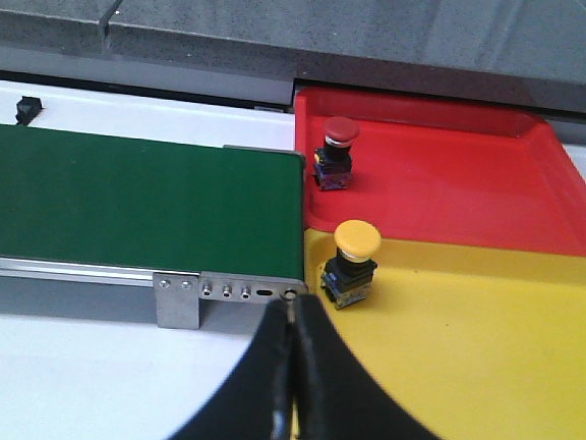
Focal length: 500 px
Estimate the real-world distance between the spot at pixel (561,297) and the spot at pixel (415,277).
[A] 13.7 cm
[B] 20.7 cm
[A] 13.7 cm
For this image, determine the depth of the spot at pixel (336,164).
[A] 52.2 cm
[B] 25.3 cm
[A] 52.2 cm
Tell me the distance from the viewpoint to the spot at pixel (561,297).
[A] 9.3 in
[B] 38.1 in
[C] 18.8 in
[C] 18.8 in
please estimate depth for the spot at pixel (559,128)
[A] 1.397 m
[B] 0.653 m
[B] 0.653 m
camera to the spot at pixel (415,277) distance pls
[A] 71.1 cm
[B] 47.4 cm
[B] 47.4 cm
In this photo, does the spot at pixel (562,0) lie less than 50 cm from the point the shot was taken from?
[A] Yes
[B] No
[B] No
